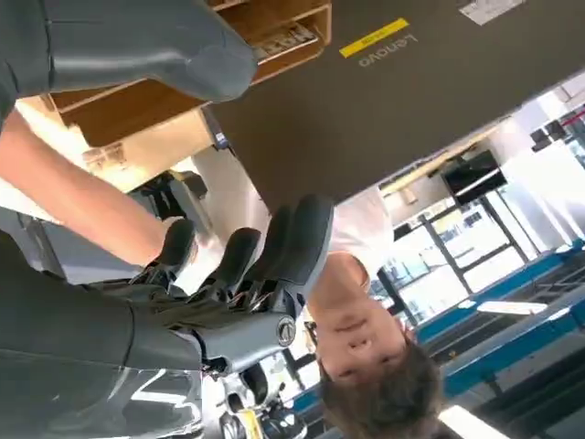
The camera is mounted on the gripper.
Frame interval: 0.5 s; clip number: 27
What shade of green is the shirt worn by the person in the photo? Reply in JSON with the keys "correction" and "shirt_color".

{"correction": "The shirt is not green.", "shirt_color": "white"}

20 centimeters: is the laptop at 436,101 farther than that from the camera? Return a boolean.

true

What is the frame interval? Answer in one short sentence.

The frame interval is 0.5 s.

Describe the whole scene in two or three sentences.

The view is upside down and shows a dark robotic hand in front of a person with short dark hair. A large dark panel marked Lenovo fills much of the top, next to a brown wooden organizer. Behind them is a bright indoor space with large windows and blue beams.

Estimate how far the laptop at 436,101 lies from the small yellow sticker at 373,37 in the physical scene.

10.2 centimeters

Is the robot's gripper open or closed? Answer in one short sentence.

The gripper looks open, with its dark fingers spread away from the thumb.

